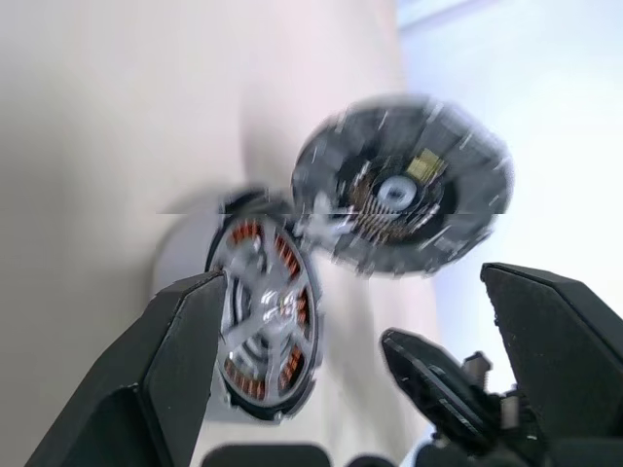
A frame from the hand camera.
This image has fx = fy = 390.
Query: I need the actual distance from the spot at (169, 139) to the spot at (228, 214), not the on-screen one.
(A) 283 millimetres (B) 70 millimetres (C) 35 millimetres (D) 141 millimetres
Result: (C) 35 millimetres
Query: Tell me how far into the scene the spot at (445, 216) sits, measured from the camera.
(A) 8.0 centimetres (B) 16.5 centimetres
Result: (B) 16.5 centimetres
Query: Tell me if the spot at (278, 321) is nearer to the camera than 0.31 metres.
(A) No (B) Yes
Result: (B) Yes
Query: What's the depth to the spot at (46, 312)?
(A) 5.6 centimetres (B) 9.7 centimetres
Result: (B) 9.7 centimetres
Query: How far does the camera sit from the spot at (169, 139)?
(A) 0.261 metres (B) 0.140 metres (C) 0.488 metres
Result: (B) 0.140 metres
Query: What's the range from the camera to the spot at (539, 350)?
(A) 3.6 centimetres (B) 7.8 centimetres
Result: (B) 7.8 centimetres
